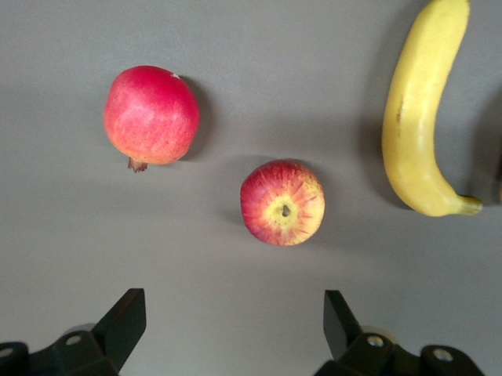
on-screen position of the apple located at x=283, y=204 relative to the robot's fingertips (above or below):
above
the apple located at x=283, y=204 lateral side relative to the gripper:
right
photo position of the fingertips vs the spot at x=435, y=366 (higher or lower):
higher
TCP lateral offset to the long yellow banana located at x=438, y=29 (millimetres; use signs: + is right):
148
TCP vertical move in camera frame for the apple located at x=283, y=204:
up
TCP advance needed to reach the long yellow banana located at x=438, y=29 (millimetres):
76
